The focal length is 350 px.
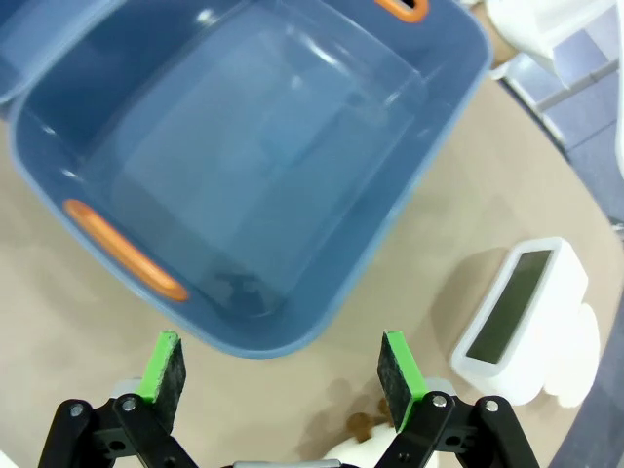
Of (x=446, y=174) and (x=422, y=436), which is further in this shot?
(x=446, y=174)

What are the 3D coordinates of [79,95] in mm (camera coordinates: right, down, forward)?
(-154, -96, 184)

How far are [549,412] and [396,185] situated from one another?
31.7cm

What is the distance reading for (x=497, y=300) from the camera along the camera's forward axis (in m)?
0.26

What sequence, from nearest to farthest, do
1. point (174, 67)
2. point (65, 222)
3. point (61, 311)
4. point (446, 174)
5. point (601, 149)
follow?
1. point (65, 222)
2. point (61, 311)
3. point (174, 67)
4. point (446, 174)
5. point (601, 149)

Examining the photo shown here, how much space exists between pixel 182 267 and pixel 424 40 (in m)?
0.26

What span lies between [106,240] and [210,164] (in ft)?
0.35

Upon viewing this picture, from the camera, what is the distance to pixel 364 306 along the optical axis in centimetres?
25.8

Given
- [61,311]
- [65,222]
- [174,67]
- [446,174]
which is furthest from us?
[446,174]

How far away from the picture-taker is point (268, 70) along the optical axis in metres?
0.26

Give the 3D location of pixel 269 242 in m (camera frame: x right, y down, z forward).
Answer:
(-0.029, 0.001, 0.241)

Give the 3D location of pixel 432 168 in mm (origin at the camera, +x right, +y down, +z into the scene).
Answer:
(103, -62, 287)

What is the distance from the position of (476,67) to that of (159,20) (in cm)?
22.6

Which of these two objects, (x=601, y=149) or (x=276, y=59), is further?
(x=601, y=149)

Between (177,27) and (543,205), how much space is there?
1.246 ft

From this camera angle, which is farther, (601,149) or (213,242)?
(601,149)

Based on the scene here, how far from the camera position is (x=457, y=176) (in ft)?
0.96

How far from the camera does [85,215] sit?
0.16 metres

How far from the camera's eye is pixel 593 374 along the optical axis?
0.31m

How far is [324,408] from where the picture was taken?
242mm

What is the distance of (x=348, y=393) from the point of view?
0.812 ft

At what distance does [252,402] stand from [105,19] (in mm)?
271

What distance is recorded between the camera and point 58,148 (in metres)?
0.19
